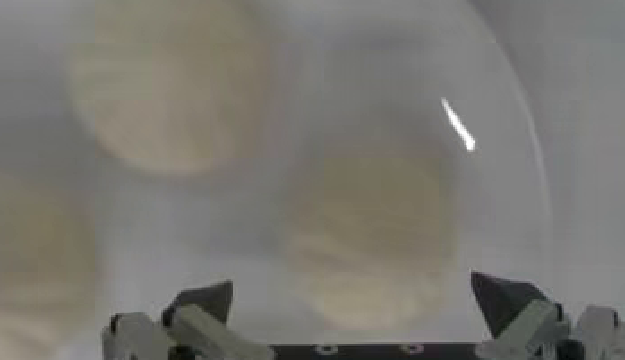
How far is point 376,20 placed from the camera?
25.9 cm

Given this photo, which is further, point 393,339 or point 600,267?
point 600,267

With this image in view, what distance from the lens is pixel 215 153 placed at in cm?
25.6

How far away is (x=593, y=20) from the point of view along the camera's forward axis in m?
0.304

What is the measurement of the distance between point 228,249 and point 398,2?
0.132m

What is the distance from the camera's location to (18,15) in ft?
0.749

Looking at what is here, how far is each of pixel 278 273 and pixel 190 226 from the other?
4.4 cm

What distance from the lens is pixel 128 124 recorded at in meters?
0.246

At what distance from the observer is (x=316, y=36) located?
260mm

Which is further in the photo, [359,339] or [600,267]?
[600,267]

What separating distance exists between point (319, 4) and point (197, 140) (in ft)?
0.261

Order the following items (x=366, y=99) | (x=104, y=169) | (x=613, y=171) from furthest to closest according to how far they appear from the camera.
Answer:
1. (x=613, y=171)
2. (x=366, y=99)
3. (x=104, y=169)

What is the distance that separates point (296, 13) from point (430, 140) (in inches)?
3.31

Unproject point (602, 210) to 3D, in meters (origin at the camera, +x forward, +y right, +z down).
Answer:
(0.310, 0.155, 0.016)

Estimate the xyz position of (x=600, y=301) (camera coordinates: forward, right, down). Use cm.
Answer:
(31.3, 15.4, 6.5)

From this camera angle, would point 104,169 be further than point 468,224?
No

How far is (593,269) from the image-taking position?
0.311 meters

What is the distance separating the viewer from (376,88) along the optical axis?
268mm

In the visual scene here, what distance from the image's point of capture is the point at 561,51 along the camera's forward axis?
30.0 cm

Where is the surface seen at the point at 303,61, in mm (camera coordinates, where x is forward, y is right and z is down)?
(261, -4, -53)

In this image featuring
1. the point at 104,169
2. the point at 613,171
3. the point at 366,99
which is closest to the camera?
the point at 104,169

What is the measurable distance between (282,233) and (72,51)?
4.57 inches

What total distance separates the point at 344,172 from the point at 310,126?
0.086 feet
